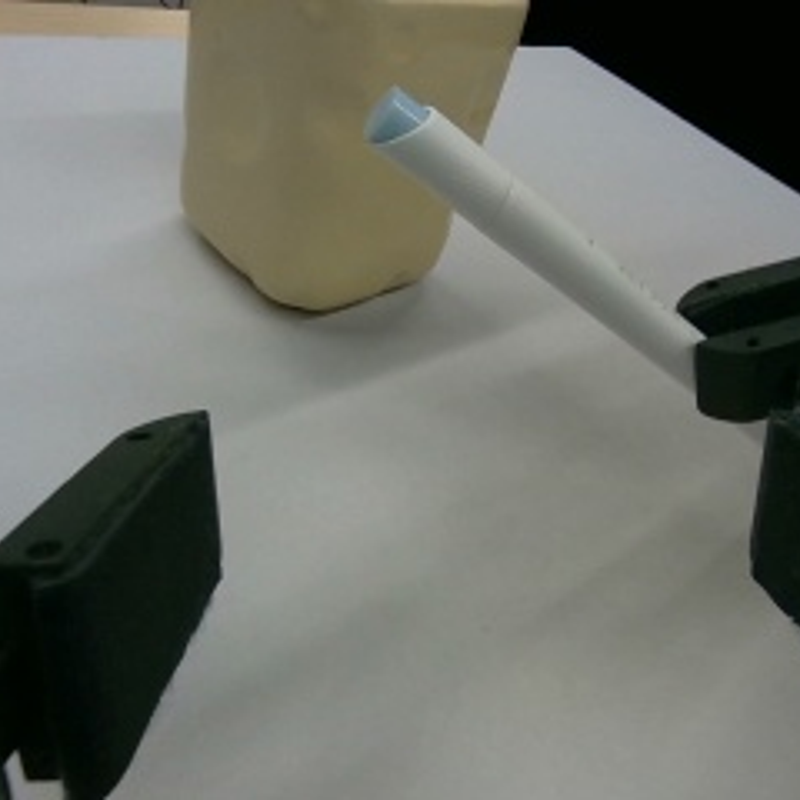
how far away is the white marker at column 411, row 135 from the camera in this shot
131 mm
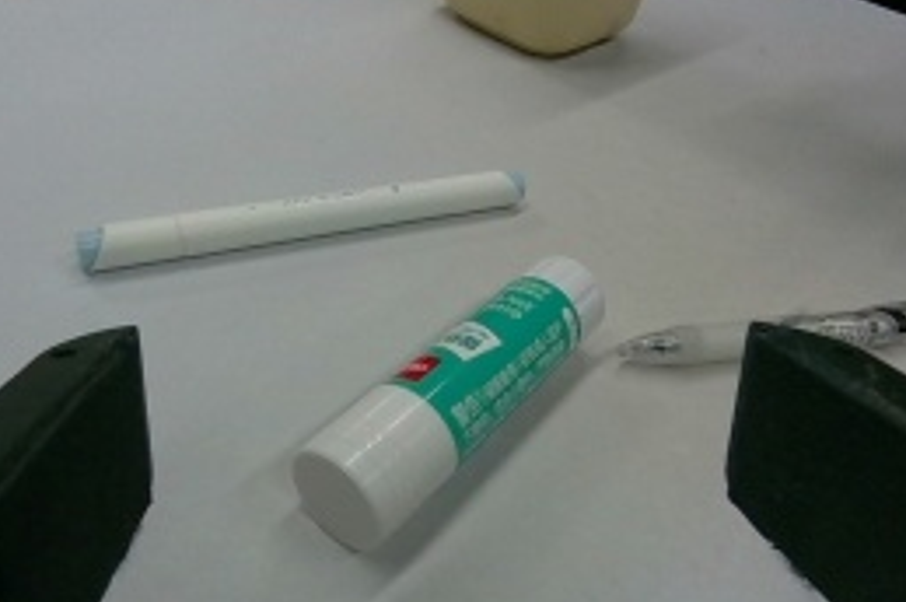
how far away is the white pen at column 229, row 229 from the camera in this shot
225 mm
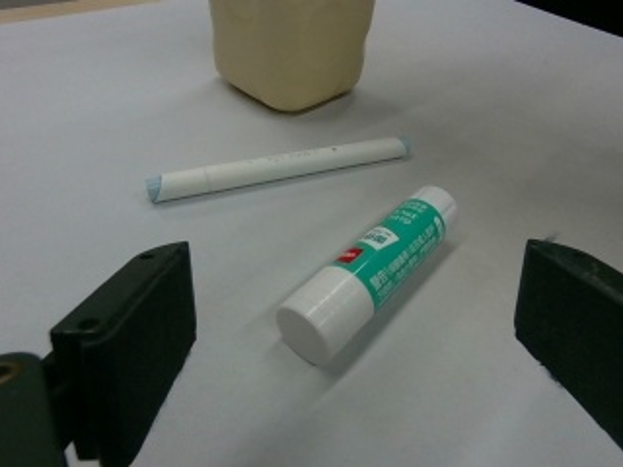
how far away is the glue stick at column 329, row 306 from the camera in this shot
145 mm
